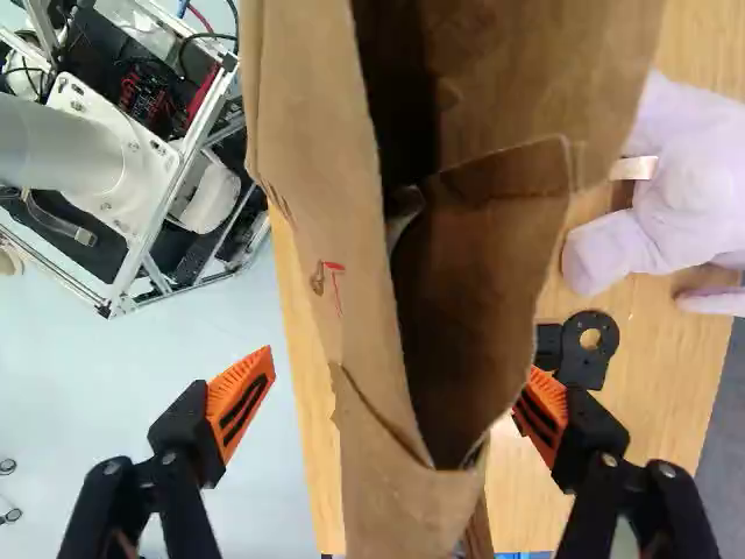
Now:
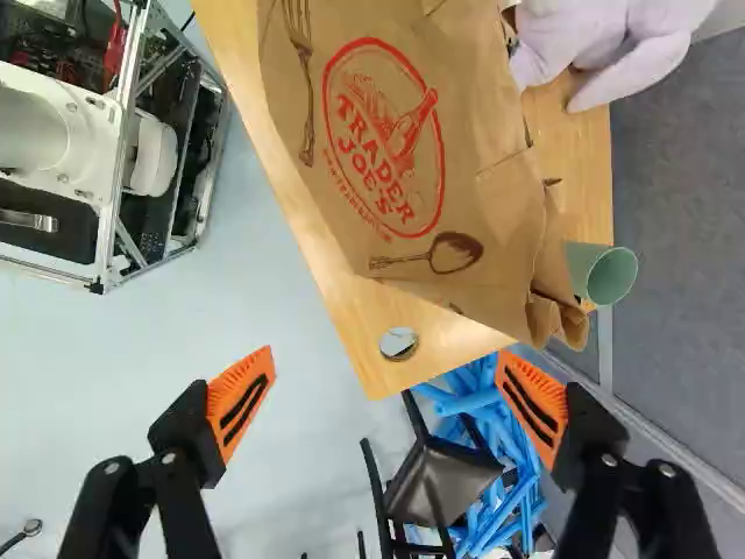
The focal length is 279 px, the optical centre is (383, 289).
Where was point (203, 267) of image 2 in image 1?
[236, 291]
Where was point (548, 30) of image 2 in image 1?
[679, 227]
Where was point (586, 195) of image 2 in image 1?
[674, 405]
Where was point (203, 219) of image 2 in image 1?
[251, 251]
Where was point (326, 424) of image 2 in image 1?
[296, 488]
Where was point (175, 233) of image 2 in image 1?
[220, 258]
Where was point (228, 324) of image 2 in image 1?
[239, 352]
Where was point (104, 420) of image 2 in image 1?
[100, 399]
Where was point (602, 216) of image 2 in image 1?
[689, 435]
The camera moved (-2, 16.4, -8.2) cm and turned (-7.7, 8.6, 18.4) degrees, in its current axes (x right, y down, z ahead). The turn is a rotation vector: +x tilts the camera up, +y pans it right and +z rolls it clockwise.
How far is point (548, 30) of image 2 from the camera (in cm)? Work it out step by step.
In image 1: (679, 227)
Lens distortion: too large to triangulate
Depth by eye ≈ 34.2 cm
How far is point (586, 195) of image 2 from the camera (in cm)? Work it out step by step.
In image 1: (674, 405)
Lens distortion: too large to triangulate
Depth by eye ≈ 53.7 cm
